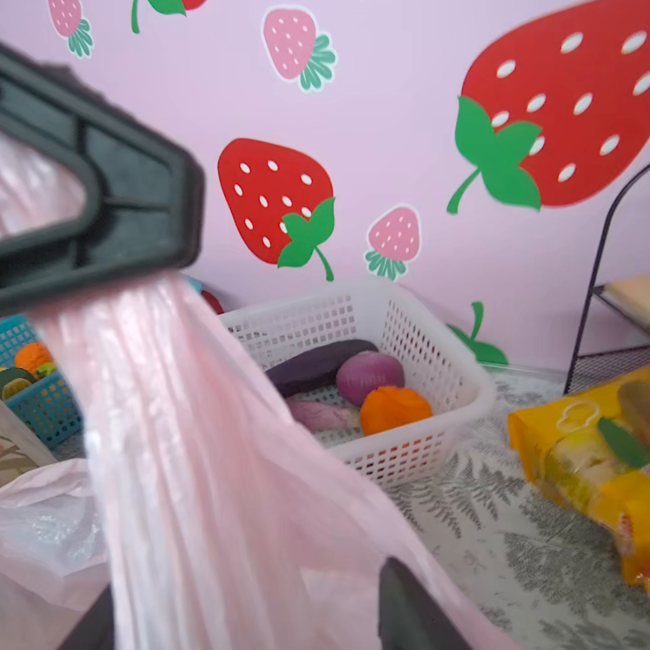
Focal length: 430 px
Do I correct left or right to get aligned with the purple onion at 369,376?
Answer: Right.
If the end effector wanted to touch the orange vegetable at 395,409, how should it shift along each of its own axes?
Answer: 5.2 in to the right, 6.0 in down, 10.9 in forward.
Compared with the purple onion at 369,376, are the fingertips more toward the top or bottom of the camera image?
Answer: Bottom.
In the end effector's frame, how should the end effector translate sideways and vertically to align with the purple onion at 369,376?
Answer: 4.7 in to the right, 5.9 in down.
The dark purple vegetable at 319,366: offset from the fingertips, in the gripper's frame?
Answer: 3.0 in to the right, 6.9 in down, 15.5 in forward.
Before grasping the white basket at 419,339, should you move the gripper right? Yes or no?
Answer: Yes.
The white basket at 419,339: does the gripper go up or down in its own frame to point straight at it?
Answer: Down.
